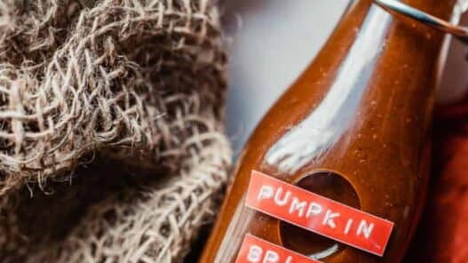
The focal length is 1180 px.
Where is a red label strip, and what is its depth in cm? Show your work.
Position in the image: (319, 214)
Endpoints: (249, 187), (387, 240)
Size in pixels = sqrt((387 - 249)^2 + (240 - 187)^2) = 148 px
Actual size: about 4.0 cm
Depth = focal length * actual size / size in pixels = 1180 * 4.0 / 148 = 31.9 cm
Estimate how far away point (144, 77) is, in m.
0.338
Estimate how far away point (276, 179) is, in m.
0.322
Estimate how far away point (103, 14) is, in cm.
31.9
